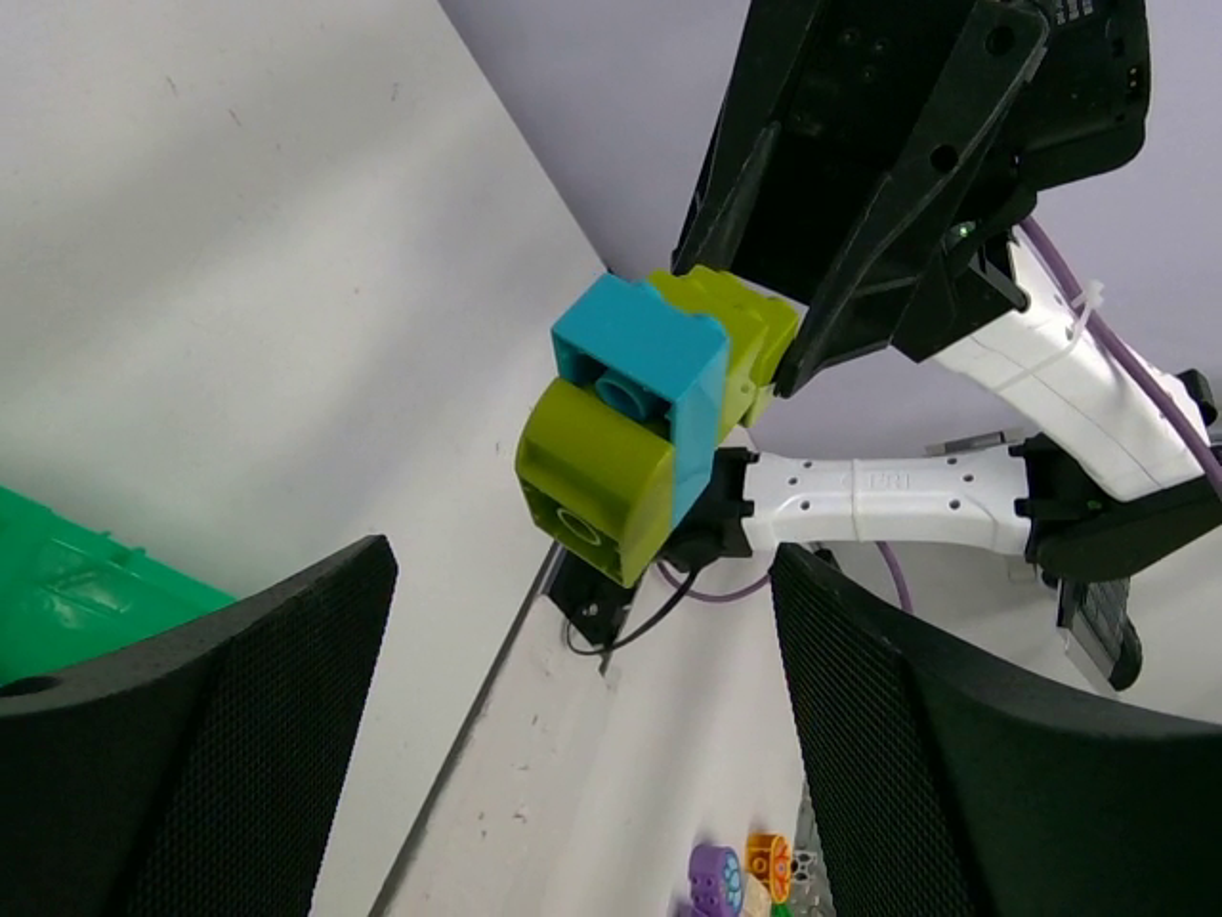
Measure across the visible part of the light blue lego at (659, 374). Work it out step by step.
True span: about 4.6 cm
Opposite edges: (592, 287), (715, 448)
Apparent span = sqrt((715 - 592)^2 + (448 - 287)^2) = 203 px
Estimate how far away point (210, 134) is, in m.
0.439
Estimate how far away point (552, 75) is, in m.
0.679
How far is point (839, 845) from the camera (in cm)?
10.6
